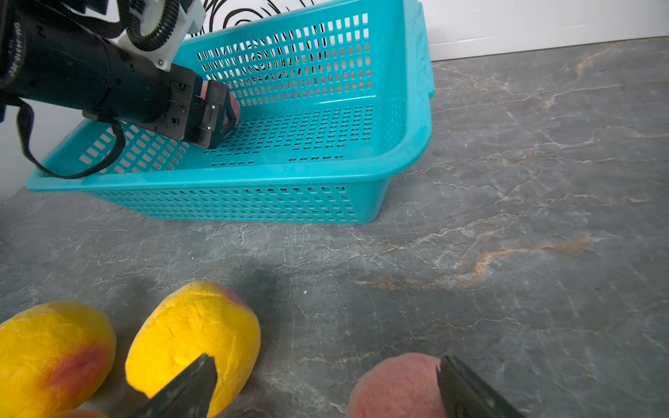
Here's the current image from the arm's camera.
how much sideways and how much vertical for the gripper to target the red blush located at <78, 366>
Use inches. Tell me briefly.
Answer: Roughly 7.4 inches left and 3.4 inches down.
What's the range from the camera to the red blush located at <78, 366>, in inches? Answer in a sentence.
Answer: I'd estimate 6.8 inches.
